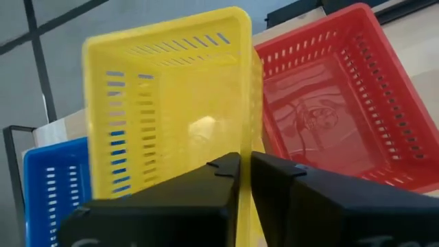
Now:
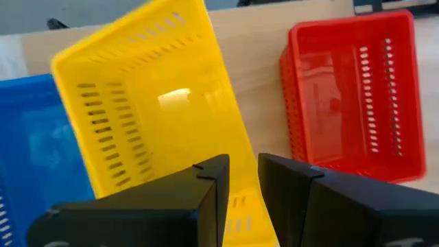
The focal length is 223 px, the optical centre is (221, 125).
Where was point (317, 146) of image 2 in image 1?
[324, 164]
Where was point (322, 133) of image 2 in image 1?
[325, 148]
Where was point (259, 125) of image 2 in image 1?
hidden
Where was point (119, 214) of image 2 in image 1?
on the gripper
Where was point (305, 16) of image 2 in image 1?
hidden
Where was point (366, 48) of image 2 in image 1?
[347, 48]
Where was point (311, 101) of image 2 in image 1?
[301, 117]
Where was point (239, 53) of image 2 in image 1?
hidden
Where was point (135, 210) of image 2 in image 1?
on the gripper
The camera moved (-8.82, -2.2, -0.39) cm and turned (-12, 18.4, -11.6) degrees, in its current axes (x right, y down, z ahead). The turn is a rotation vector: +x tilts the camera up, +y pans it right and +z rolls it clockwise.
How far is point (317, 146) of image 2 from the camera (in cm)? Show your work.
Match in image 1: (324, 164)
Lens distortion: small
With the camera's turn undone = (324, 164) rotated by (12, -18.4, 11.6) degrees = (241, 127)
Disparity in x = 241 - 317 = -76 px
Pixels from centre = 241 - 221 = 20 px
Depth = (focal length · move right - pixels from centre · move ahead) / disparity = (223 · (-8.82) - 20 · (-0.39)) / (-76) = (-1966.86 - (-7.8)) / (-76) = -1959.06 / (-76) = 25.8 cm
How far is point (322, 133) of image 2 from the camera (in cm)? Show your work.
Match in image 1: (325, 148)
Lens distortion: small
With the camera's turn undone = (325, 148) rotated by (12, -18.4, 11.6) degrees = (245, 113)
Disparity in x = 245 - 322 = -77 px
Pixels from centre = 245 - 221 = 24 px
Depth = (focal length · move right - pixels from centre · move ahead) / disparity = (223 · (-8.82) - 24 · (-0.39)) / (-77) = (-1966.86 - (-9.36)) / (-77) = -1957.5 / (-77) = 25.4 cm
